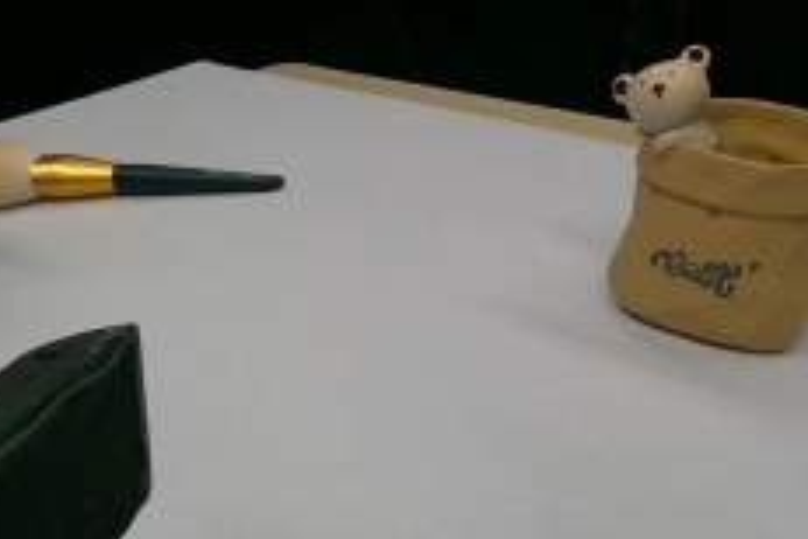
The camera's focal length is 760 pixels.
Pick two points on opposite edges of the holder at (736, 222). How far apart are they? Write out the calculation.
True size ≈ 10.0 cm
Edges: (674, 329), (746, 99)
Apparent size = √((746 − 674)² + (329 − 99)²) = 241 px
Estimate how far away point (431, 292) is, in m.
0.34
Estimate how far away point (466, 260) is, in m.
0.36
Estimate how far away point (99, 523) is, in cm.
7.9
